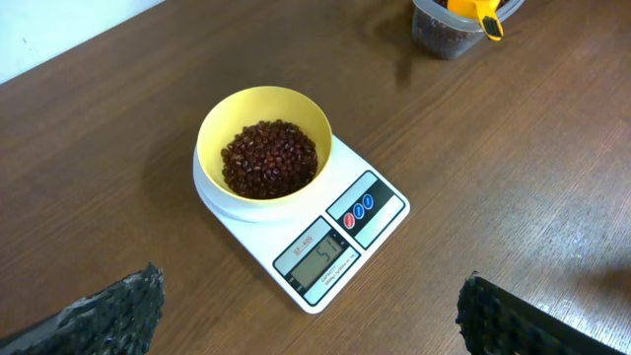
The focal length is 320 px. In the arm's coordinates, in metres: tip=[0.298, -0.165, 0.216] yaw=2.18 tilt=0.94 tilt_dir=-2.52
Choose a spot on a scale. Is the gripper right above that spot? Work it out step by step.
Scale: at (312, 247)
Where the gripper would land: (315, 327)
Error right in the image ≈ -0.003 m
Error up in the image ≈ 0.069 m
Image right, in the arm's axes = (cos(yaw), sin(yaw)) = (cos(2.18), sin(2.18)) = (-0.572, 0.820)
Image up, in the arm's axes = (-sin(yaw), cos(yaw)) = (-0.820, -0.572)
Move = error right × image right + error up × image up = -0.003 × (-0.572, 0.820) + 0.069 × (-0.820, -0.572) = (-0.055, -0.042) m
New position = tip + move = (0.298, -0.165) + (-0.055, -0.042) = (0.243, -0.207) m
Length of the move = √((-0.055)² + (-0.042)²) = 0.069 m
Lined up (within 0.02 m)? 0.069 ≥ 0.02, so no
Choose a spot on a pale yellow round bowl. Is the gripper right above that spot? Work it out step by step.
Pale yellow round bowl: at (263, 103)
Where the gripper would land: (315, 327)
Error right in the image ≈ -0.053 m
Error up in the image ≈ 0.200 m
Image right, in the arm's axes = (cos(yaw), sin(yaw)) = (cos(2.18), sin(2.18)) = (-0.572, 0.820)
Image up, in the arm's axes = (-sin(yaw), cos(yaw)) = (-0.820, -0.572)
Move = error right × image right + error up × image up = -0.053 × (-0.572, 0.820) + 0.200 × (-0.820, -0.572) = (-0.134, -0.158) m
New position = tip + move = (0.298, -0.165) + (-0.134, -0.158) = (0.164, -0.323) m
Length of the move = √((-0.134)² + (-0.158)²) = 0.207 m
Lined up (within 0.02 m)? 0.207 ≥ 0.02, so no
